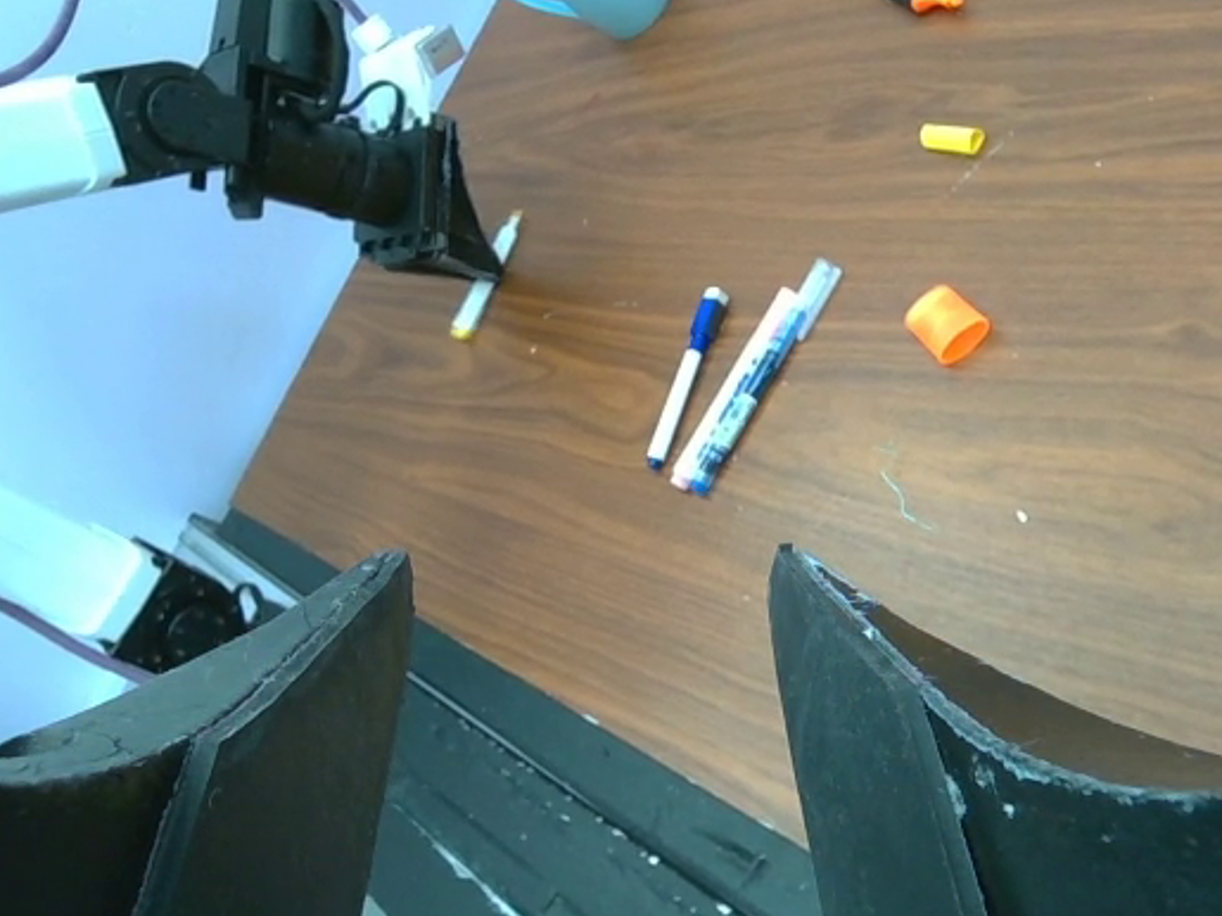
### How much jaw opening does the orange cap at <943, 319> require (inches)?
About 1.4 in across.

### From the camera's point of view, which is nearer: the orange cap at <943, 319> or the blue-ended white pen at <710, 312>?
The orange cap, I think.

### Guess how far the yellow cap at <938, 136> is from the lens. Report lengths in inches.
I'd estimate 19.1 in.

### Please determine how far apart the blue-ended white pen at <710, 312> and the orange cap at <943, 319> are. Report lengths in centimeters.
roughly 14.0 cm

